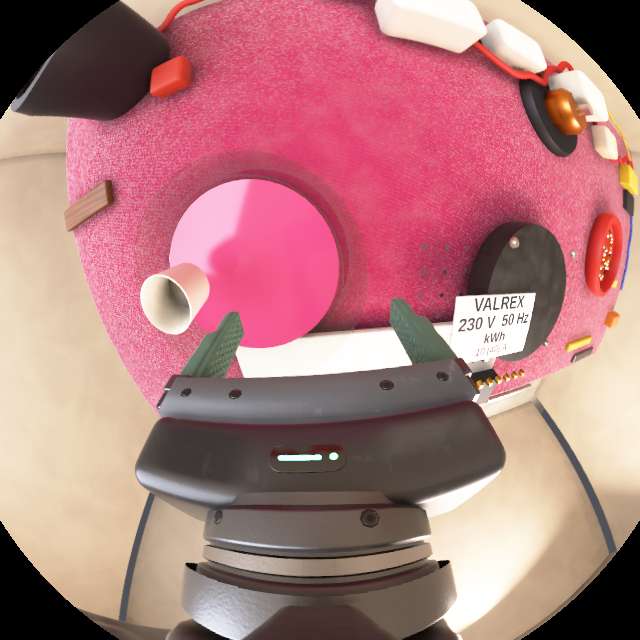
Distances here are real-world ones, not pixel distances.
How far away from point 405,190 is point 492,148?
20.4 centimetres

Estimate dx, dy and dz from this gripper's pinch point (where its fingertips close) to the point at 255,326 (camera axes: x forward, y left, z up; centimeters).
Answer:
(18.6, 9.8, -1.3)

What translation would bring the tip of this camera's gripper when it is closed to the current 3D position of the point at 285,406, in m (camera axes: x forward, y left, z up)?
(-0.099, 0.007, -0.029)

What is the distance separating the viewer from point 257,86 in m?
0.196

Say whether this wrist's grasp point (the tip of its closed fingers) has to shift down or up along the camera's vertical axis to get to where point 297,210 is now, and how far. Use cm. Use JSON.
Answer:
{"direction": "up", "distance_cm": 13.8}

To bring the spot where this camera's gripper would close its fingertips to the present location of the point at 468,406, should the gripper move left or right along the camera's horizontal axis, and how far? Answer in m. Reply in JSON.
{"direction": "right", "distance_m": 0.048}

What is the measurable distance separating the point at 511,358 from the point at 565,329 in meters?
0.409

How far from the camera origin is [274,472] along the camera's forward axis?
45 millimetres

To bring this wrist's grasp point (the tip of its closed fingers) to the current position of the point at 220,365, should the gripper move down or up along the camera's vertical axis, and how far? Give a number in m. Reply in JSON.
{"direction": "down", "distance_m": 0.029}

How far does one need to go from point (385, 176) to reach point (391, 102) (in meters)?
0.127

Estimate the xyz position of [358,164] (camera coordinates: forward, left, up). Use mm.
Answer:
(265, -54, 219)

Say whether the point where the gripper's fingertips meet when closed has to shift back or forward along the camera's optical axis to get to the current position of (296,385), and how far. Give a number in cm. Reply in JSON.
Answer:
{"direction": "back", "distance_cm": 9.1}

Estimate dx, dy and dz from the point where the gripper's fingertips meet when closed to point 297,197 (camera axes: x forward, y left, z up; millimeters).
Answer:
(95, 25, 153)

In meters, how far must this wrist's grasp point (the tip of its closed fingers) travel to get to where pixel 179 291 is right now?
0.195

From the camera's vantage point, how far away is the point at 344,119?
230 millimetres

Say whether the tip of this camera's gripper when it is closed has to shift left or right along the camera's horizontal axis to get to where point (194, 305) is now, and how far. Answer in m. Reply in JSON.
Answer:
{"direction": "left", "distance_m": 0.126}

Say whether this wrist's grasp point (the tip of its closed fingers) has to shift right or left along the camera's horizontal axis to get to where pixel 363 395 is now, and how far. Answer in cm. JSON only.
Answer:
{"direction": "right", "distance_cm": 1.7}

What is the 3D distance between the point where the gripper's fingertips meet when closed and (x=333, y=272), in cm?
16.1

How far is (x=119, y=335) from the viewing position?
15.69 inches

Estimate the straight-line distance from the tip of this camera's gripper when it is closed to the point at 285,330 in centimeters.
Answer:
19.8
